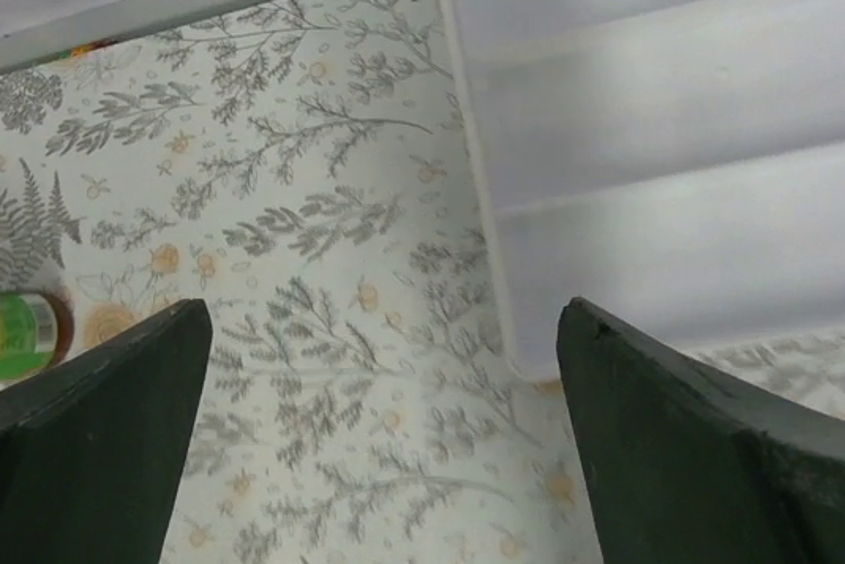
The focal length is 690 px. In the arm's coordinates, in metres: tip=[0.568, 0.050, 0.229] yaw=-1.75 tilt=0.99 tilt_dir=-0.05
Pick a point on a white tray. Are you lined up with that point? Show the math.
White tray: at (747, 7)
Spot straight below the gripper: (468, 299)
Offset right in the image ≈ 0.147 m
Offset up in the image ≈ 0.149 m
Image right, in the arm's axes = (cos(yaw), sin(yaw)) = (cos(-1.75), sin(-1.75)) = (-0.178, -0.984)
Image up, in the arm's axes = (-sin(yaw), cos(yaw)) = (0.984, -0.178)
Move = offset right * image right + offset up * image up = 0.147 * (-0.178, -0.984) + 0.149 * (0.984, -0.178) = (0.120, -0.171) m
Target = tip + move = (0.568, 0.050) + (0.120, -0.171) = (0.688, -0.121) m
Length of the move = sqrt(0.120^2 + (-0.171)^2) = 0.209 m
Lined up (within 0.02 m)? 0.209 >= 0.02, so no
